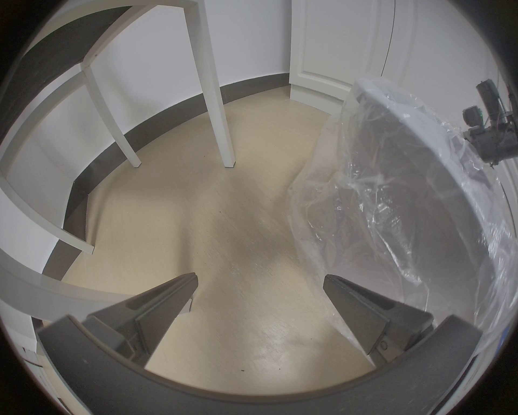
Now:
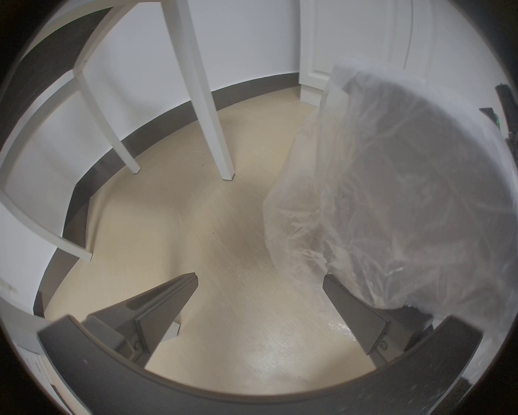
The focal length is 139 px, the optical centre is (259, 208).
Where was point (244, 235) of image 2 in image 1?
[249, 211]
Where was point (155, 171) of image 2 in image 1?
[158, 164]
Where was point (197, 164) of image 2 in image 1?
[199, 155]
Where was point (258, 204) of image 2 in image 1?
[259, 186]
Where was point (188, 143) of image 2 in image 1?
[188, 138]
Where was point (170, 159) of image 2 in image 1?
[171, 152]
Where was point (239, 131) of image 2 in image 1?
[236, 127]
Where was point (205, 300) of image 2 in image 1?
[216, 271]
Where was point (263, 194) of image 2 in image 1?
[262, 178]
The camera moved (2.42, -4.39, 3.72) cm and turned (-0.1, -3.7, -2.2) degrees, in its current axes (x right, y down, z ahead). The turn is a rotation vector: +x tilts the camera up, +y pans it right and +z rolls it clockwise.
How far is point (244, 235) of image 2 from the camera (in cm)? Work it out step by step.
Match in image 1: (249, 211)
Lens distortion: small
With the camera's turn undone = (249, 211) rotated by (0.1, 3.7, 2.2) degrees = (258, 211)
Disparity in y = 211 - 235 = -24 px
Pixels from centre = 211 - 208 = 3 px
Depth = (focal length · move down - pixels from centre · move ahead) / disparity = (139 · (-4.39) - 3 · 3.72) / (-24) = (-610.21 - 11.16) / (-24) = -621.37 / (-24) = 25.9 cm
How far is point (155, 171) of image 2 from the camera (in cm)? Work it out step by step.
Match in image 1: (158, 164)
Lens distortion: too large to triangulate
Depth by eye ≈ 37.2 cm
